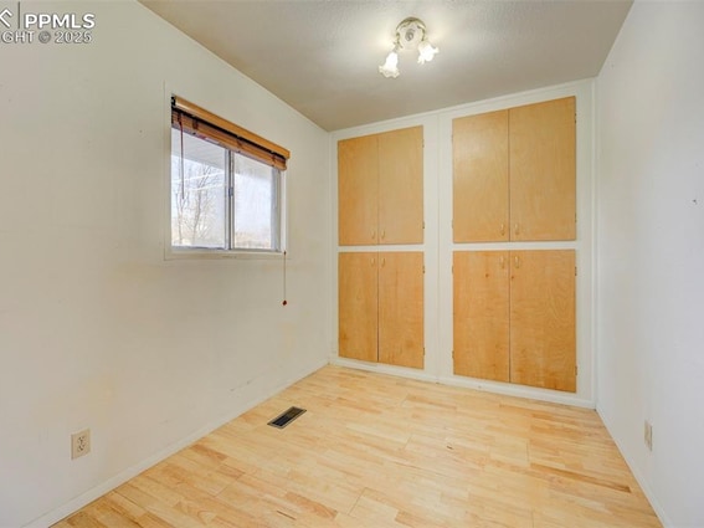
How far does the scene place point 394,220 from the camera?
318cm

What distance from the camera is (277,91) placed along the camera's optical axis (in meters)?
2.59

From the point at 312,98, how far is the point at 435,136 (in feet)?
3.78

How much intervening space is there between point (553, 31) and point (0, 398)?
3216 millimetres

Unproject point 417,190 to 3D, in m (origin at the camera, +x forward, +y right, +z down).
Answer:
(3.07, 0.61, -0.69)

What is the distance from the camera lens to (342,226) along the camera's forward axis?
3.42m

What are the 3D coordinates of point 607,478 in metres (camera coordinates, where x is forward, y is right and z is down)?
(1.71, 1.28, 1.08)

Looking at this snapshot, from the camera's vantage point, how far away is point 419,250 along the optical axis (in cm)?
309

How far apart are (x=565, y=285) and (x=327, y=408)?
206 cm

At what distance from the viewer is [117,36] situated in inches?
61.0

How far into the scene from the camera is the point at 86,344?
1.42 m

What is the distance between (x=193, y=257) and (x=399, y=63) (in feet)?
6.16

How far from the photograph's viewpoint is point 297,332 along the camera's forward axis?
9.80 ft

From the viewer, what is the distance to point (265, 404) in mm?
2478

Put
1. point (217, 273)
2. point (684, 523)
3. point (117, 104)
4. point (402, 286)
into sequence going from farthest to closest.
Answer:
point (402, 286)
point (217, 273)
point (117, 104)
point (684, 523)

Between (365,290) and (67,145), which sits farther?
(365,290)

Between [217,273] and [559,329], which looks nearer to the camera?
[217,273]

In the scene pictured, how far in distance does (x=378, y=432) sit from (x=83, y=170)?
2175 mm

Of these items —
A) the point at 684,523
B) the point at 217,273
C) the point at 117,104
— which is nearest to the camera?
the point at 684,523

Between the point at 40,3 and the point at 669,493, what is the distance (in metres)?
3.27

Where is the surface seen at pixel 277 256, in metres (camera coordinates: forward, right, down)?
(2.69, -0.63, -0.06)

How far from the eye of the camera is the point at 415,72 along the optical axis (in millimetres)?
2344

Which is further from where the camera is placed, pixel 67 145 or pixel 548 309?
pixel 548 309
